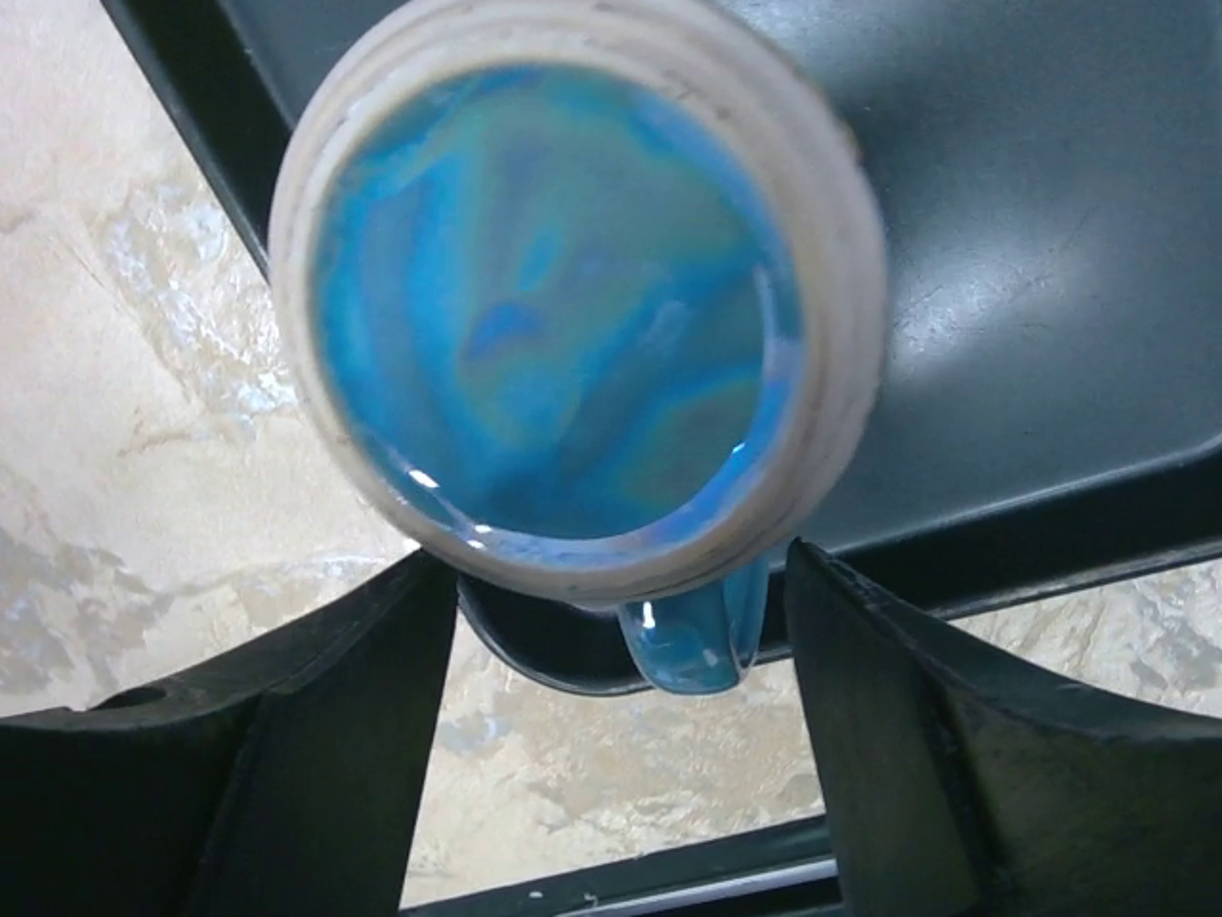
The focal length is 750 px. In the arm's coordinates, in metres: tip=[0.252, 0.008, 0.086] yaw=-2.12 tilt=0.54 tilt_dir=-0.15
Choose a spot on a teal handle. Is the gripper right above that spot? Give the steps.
Teal handle: at (669, 640)
Going straight down, the gripper lands at: (683, 435)
Error right in the image ≈ 0.013 m
Error up in the image ≈ -0.005 m
Image right, in the arm's axes = (cos(yaw), sin(yaw)) = (cos(-2.12), sin(-2.12)) = (-0.522, -0.853)
Image up, in the arm's axes = (-sin(yaw), cos(yaw)) = (0.853, -0.522)
Move = error right · image right + error up · image up = 0.013 · (-0.522, -0.853) + (-0.005) · (0.853, -0.522) = (-0.011, -0.008) m
Target = tip + move = (0.252, 0.008) + (-0.011, -0.008) = (0.241, 0.000) m
Distance to move = √((-0.011)² + (-0.008)²) = 0.014 m
Lined up (within 0.02 m)? 0.014 < 0.02, so yes
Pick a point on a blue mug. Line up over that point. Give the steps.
Blue mug: at (579, 266)
Going straight down, the gripper lands at: (683, 435)
Error right in the image ≈ 0.004 m
Error up in the image ≈ 0.060 m
Image right, in the arm's axes = (cos(yaw), sin(yaw)) = (cos(-2.12), sin(-2.12)) = (-0.522, -0.853)
Image up, in the arm's axes = (-sin(yaw), cos(yaw)) = (0.853, -0.522)
Move = error right · image right + error up · image up = 0.004 · (-0.522, -0.853) + 0.060 · (0.853, -0.522) = (0.049, -0.035) m
Target = tip + move = (0.252, 0.008) + (0.049, -0.035) = (0.301, -0.027) m
Distance to move = √(0.049² + (-0.035)²) = 0.060 m
Lined up before the move (within 0.02 m)? 0.060 ≥ 0.02, so no
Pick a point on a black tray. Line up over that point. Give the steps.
Black tray: at (1041, 134)
Going straight down, the gripper lands at: (683, 435)
Error right in the image ≈ 0.082 m
Error up in the image ≈ 0.079 m
Image right, in the arm's axes = (cos(yaw), sin(yaw)) = (cos(-2.12), sin(-2.12)) = (-0.522, -0.853)
Image up, in the arm's axes = (-sin(yaw), cos(yaw)) = (0.853, -0.522)
Move = error right · image right + error up · image up = 0.082 · (-0.522, -0.853) + 0.079 · (0.853, -0.522) = (0.025, -0.111) m
Target = tip + move = (0.252, 0.008) + (0.025, -0.111) = (0.277, -0.103) m
Distance to move = √(0.025² + (-0.111)²) = 0.114 m
Lined up before the move (within 0.02 m)? 0.114 ≥ 0.02, so no
